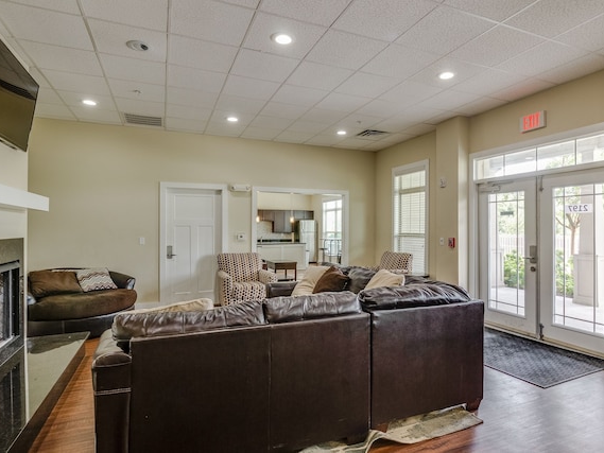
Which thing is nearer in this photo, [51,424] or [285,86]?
[51,424]

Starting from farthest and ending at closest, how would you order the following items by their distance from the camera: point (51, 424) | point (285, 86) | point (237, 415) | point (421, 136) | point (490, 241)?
point (421, 136), point (490, 241), point (285, 86), point (51, 424), point (237, 415)

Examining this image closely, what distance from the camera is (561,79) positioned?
3852 millimetres

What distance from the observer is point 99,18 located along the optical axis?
8.84ft

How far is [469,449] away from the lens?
218 cm

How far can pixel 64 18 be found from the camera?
269cm

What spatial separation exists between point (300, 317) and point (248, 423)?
0.64 m

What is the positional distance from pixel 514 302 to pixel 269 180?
165 inches

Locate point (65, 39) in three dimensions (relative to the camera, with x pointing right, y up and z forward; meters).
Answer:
(-2.00, 1.58, 2.99)

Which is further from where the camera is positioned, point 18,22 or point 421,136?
point 421,136

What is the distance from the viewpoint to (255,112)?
493 centimetres

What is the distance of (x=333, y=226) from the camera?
902cm

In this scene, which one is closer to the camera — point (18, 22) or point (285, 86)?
point (18, 22)

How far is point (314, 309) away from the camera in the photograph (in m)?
2.20

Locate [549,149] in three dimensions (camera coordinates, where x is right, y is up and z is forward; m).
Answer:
(2.87, 0.90, 4.20)

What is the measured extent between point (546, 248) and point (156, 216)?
17.8 ft

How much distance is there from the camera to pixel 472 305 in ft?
8.55

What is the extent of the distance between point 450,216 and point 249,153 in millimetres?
3479

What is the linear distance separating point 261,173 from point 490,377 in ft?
15.1

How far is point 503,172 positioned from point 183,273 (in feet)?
16.5

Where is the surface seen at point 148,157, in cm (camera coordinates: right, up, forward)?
(-247, 111, 567)

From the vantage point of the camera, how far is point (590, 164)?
3.74 metres

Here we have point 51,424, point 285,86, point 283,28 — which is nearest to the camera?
point 51,424
